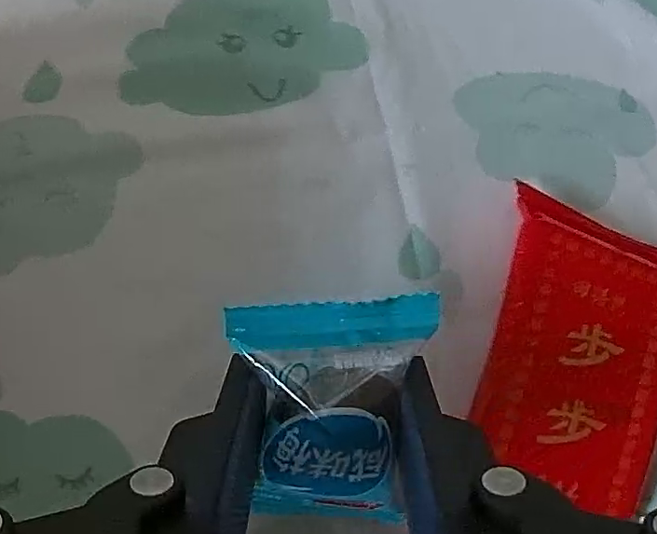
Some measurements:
[request] ok so the counter at <335, 14> and pixel <15, 355>, which one is further away from the camera in this shot
[reply] the counter at <335, 14>
[request] Distance of the counter at <335, 14> relative to pixel <567, 395> in metres?
[reply] 0.124 m
[request] Calculate the distance from pixel <622, 31> to pixel <198, 379>. Give it in metres.
[reply] 0.177 m
[request] From this vantage point, how far off is pixel <198, 379> in metres?
[reply] 0.135 m
